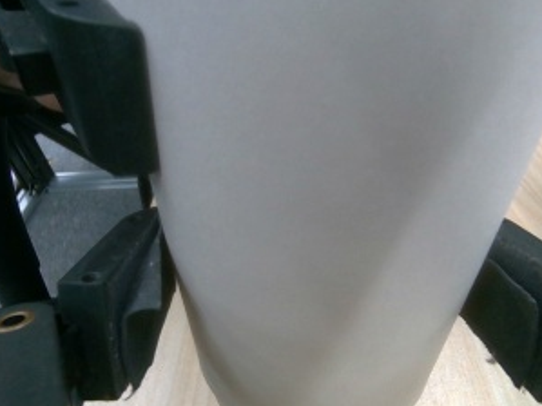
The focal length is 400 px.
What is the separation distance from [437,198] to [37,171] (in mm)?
1454

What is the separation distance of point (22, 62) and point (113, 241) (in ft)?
0.12

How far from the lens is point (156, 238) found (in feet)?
0.28

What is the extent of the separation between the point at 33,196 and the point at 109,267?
4.732 ft

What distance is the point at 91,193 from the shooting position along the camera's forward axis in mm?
1318

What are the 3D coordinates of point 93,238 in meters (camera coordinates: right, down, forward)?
(-0.527, 0.105, 1.168)

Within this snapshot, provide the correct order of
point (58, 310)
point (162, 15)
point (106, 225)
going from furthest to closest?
1. point (106, 225)
2. point (58, 310)
3. point (162, 15)

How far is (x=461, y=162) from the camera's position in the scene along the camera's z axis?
0.160ft

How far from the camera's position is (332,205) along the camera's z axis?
0.165 ft

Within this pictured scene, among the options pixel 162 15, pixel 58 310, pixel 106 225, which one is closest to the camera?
pixel 162 15

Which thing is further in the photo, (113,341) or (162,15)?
(113,341)

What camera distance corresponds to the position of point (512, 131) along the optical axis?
4.9 centimetres

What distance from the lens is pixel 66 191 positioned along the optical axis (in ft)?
4.36

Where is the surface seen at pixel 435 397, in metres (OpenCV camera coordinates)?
(0.074, 0.088, 0.176)

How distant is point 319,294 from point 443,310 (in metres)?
0.03

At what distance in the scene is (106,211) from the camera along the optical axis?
1.25 m

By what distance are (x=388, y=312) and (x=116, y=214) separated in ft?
4.18

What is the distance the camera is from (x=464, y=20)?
0.123ft

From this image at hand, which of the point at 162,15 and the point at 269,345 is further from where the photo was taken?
the point at 269,345

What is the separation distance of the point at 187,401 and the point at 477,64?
0.610 ft

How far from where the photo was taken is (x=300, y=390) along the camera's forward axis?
0.254 ft

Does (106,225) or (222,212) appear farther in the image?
(106,225)

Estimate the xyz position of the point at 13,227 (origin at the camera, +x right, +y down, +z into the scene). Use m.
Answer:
(-0.262, 0.025, 0.400)
